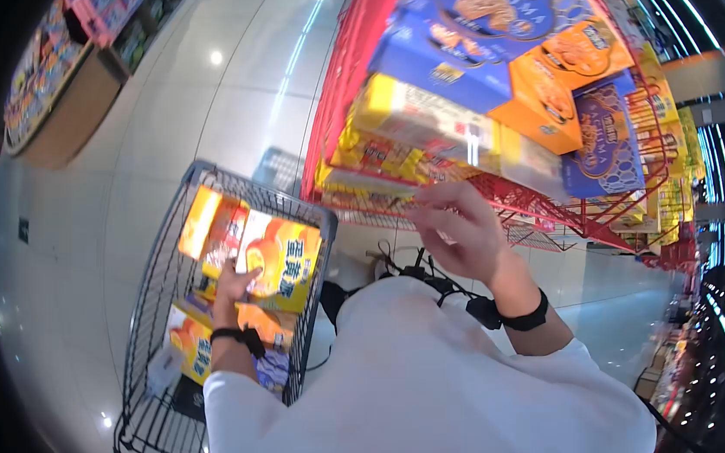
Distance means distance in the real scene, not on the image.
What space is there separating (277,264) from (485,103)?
58.2 cm

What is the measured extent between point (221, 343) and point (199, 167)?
0.39 meters

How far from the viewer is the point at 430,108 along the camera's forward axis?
35.7cm

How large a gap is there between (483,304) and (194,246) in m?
0.67

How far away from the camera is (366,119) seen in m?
0.37

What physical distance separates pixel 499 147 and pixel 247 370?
1.889 feet

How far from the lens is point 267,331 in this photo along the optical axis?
0.75m

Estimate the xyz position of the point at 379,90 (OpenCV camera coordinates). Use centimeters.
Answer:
(2.1, -18.9, 33.6)

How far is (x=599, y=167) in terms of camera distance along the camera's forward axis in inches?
13.98

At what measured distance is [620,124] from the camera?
300mm

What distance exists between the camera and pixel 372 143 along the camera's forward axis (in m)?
0.75

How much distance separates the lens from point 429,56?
0.908 ft

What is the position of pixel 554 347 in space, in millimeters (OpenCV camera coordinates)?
(271, 175, 278)

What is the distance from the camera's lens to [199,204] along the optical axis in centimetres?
59.4

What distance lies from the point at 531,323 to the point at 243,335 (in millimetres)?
529

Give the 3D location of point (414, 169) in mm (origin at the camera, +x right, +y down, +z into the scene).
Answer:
(181, -199, 903)

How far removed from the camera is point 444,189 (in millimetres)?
245
